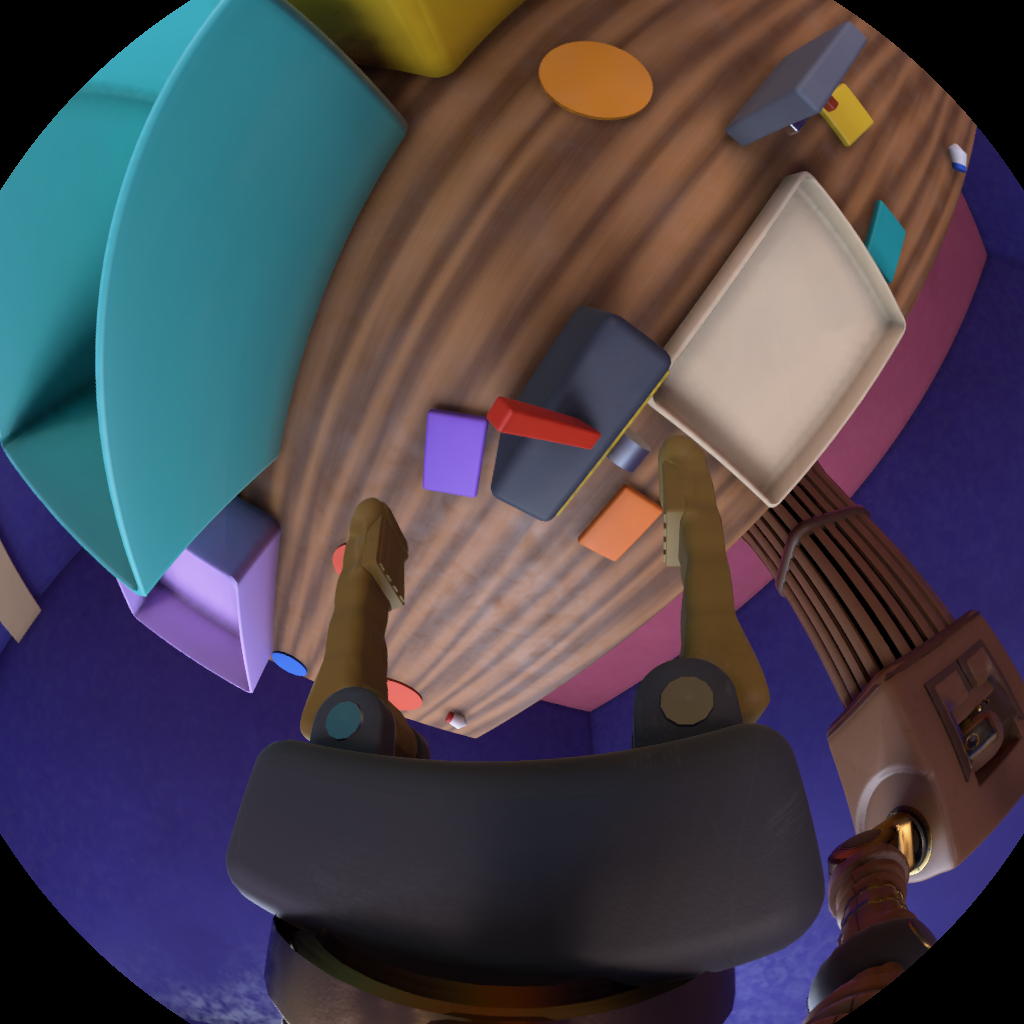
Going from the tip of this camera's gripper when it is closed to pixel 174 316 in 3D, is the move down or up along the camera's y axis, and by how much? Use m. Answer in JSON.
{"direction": "up", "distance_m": 0.100}

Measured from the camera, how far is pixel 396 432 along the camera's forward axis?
357 mm

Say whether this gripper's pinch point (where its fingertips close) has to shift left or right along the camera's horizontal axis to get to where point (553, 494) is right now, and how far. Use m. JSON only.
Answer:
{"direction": "right", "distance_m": 0.023}

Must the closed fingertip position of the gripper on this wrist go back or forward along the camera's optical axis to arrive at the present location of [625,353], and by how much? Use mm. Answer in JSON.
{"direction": "forward", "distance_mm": 45}

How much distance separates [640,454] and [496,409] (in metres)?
0.121

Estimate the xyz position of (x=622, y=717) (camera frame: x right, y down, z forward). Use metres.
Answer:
(0.683, 1.270, 1.936)

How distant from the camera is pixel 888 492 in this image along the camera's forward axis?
982 mm

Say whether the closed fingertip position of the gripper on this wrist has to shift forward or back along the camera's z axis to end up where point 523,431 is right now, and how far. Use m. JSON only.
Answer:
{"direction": "forward", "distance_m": 0.032}

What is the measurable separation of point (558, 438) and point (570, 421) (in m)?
0.012

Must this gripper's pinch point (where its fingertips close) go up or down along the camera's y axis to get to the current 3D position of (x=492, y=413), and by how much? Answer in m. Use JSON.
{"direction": "up", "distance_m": 0.039}

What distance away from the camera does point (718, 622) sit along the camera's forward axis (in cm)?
6.1

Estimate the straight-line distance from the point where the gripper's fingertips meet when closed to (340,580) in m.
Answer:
0.071

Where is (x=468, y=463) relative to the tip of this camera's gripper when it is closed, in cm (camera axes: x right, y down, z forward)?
(-4.8, -4.3, 22.6)

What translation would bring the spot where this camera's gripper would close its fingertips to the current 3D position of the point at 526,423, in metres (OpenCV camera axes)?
(0.003, -0.035, 0.029)

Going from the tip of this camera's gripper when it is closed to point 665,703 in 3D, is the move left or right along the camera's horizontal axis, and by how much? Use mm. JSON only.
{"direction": "right", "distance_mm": 21}

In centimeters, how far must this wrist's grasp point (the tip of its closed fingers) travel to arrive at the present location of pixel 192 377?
22.5

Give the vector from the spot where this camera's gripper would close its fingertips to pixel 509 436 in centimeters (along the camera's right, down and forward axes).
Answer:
(-0.6, -5.0, 12.7)

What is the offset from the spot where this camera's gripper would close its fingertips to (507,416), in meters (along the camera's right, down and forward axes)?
(-0.006, -0.036, 0.020)

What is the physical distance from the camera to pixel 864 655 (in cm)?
36.5
